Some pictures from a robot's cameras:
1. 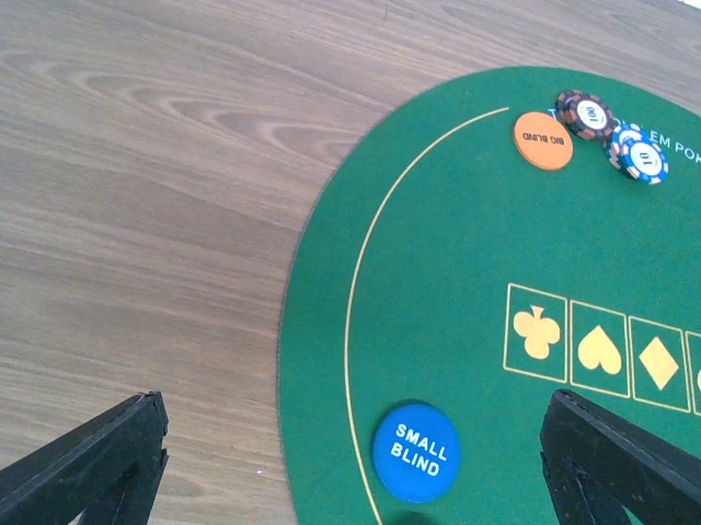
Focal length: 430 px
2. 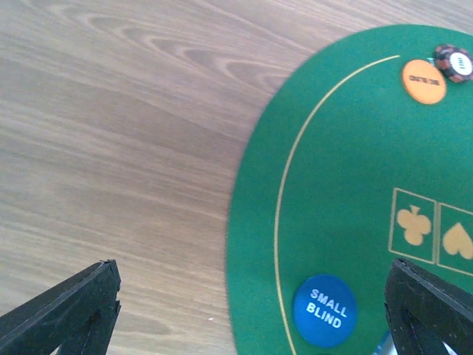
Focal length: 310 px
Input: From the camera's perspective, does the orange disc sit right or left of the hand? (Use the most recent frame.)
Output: Right.
